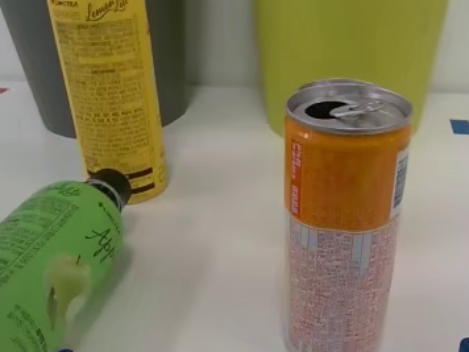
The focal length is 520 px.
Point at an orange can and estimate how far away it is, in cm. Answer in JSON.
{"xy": [344, 228], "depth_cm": 21.2}
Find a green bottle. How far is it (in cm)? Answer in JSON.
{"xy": [32, 294], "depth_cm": 23.7}
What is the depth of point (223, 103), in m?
0.593
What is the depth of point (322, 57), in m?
0.437
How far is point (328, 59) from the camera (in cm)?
43.6
